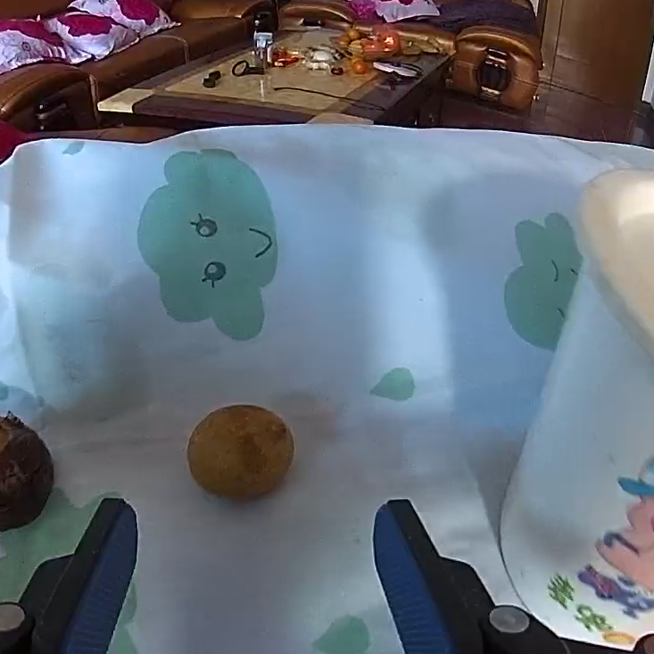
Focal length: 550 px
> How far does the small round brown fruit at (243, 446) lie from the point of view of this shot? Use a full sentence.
From where the picture was taken, the small round brown fruit at (243, 446) is about 14 centimetres away.
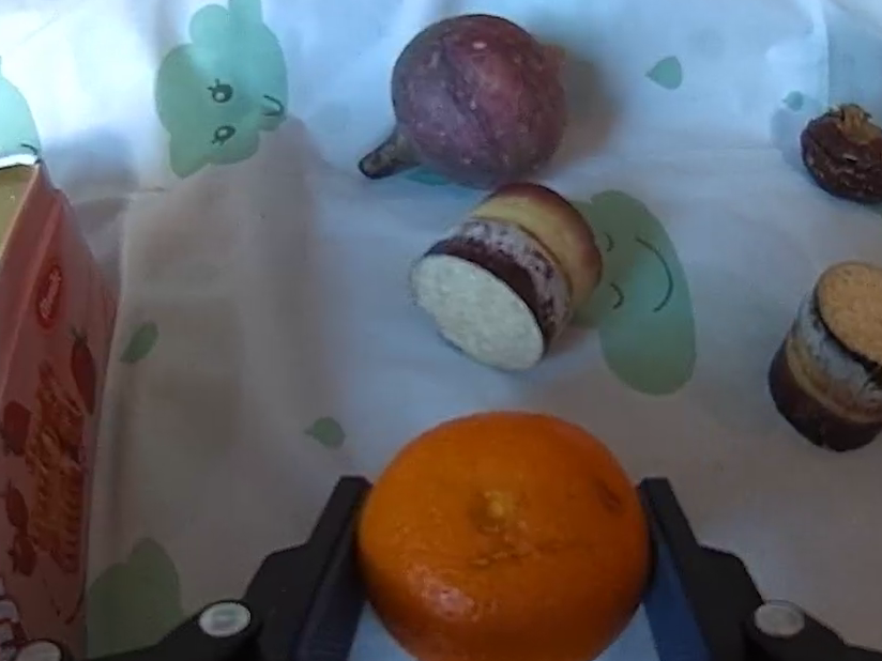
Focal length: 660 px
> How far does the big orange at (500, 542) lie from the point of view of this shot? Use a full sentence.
From where the picture was taken, the big orange at (500, 542) is about 9 centimetres away.
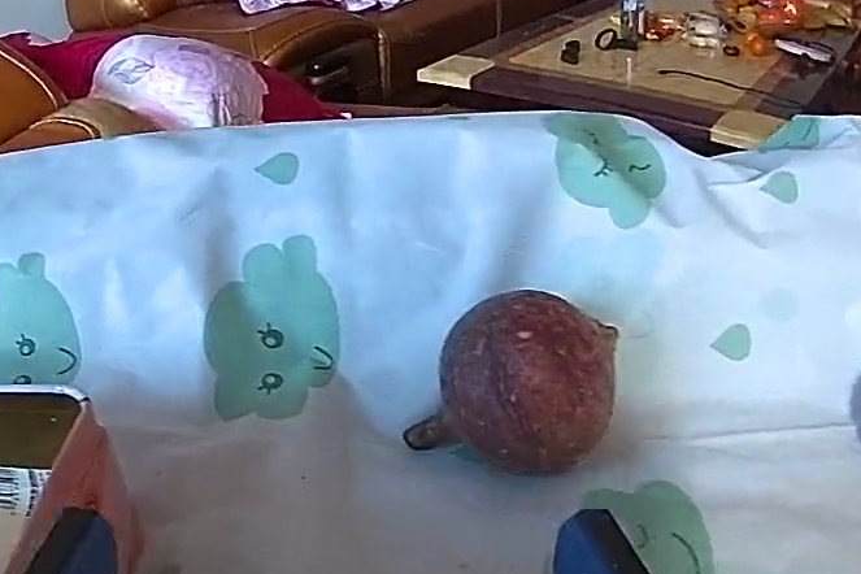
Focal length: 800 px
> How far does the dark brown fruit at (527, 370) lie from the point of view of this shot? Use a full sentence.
From where the picture was taken, the dark brown fruit at (527, 370) is about 19 centimetres away.
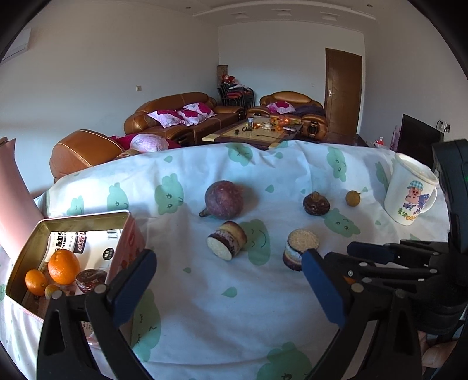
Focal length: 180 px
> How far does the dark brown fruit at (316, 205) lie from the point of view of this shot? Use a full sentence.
From where the picture was taken, the dark brown fruit at (316, 205) is about 22 centimetres away.
